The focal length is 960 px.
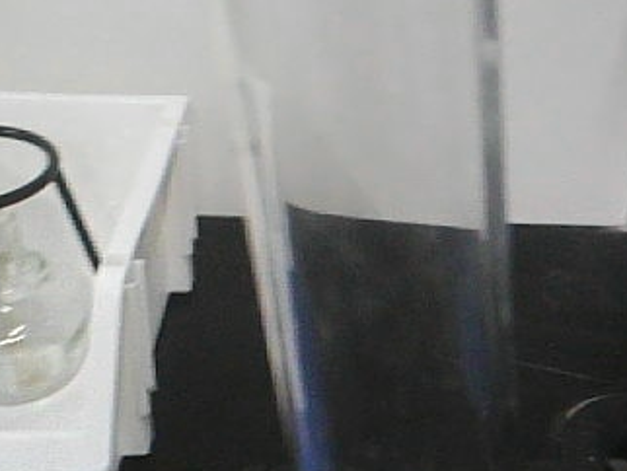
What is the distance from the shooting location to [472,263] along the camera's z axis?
0.283ft

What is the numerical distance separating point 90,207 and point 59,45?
0.111 m

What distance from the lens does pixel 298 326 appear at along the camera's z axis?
8.9 cm

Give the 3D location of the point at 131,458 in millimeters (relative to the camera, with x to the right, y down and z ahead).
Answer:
(-86, 108, 477)

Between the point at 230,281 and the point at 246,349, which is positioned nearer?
the point at 246,349

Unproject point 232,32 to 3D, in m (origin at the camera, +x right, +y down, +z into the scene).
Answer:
(-0.007, -0.017, 0.084)

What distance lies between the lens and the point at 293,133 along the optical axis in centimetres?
8.4

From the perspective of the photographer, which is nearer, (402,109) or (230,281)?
(402,109)

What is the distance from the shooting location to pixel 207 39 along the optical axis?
0.610 m

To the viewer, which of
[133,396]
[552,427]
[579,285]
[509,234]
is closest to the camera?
[133,396]

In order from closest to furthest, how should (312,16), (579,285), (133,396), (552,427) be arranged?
1. (312,16)
2. (133,396)
3. (552,427)
4. (579,285)

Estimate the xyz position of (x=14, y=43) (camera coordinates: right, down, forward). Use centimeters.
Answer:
(-17.7, -11.4, 62.1)

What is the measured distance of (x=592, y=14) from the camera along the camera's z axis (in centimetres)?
58.3

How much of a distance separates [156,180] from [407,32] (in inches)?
16.18

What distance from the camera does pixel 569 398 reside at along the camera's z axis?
50.6cm

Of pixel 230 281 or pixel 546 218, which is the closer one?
pixel 230 281

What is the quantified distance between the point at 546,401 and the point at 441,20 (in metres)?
0.450

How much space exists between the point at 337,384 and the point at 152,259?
42.5cm

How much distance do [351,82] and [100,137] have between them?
1.657 feet

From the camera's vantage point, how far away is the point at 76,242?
0.501 metres

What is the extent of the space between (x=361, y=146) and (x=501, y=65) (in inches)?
20.53

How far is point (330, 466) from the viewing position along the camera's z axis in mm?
91

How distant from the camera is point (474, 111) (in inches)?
3.27
